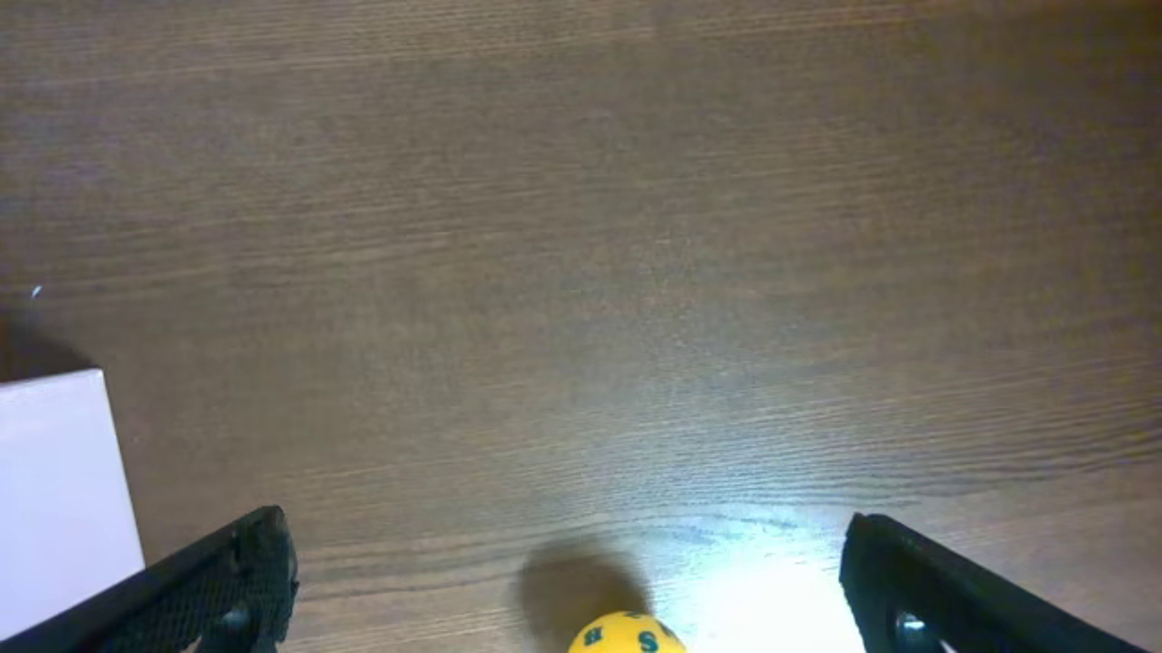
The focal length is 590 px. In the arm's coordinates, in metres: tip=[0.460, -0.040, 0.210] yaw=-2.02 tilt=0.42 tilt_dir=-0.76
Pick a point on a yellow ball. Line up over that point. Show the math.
Yellow ball: pixel (620, 624)
Where the gripper would land: (522, 378)
Gap right in the image ≈ 0.047 m
Gap up in the image ≈ -0.120 m
Image right, in the arm's axes = (cos(yaw), sin(yaw)) = (cos(-2.02), sin(-2.02)) = (-0.434, -0.901)
Image up, in the arm's axes = (-sin(yaw), cos(yaw)) = (0.901, -0.434)
Move = gap right × image right + gap up × image up = 0.047 × (-0.434, -0.901) + (-0.120) × (0.901, -0.434) = (-0.129, 0.010) m
New position = tip + move = (0.460, -0.040) + (-0.129, 0.010) = (0.331, -0.030) m
Distance to move = √((-0.129)² + 0.010²) = 0.129 m
Already lined up (within 0.02 m)? 0.129 ≥ 0.02, so no
